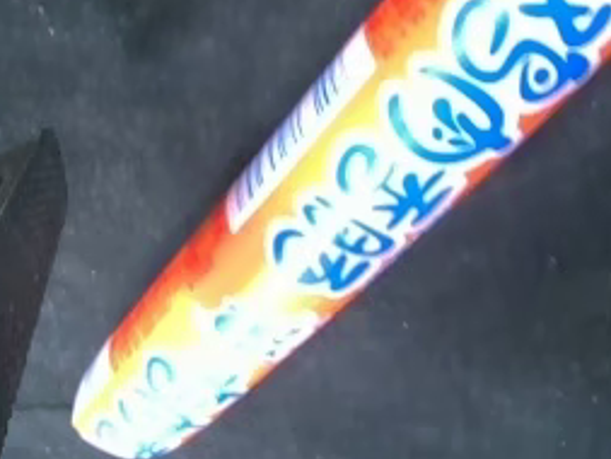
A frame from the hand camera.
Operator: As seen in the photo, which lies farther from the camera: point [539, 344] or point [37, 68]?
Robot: point [539, 344]
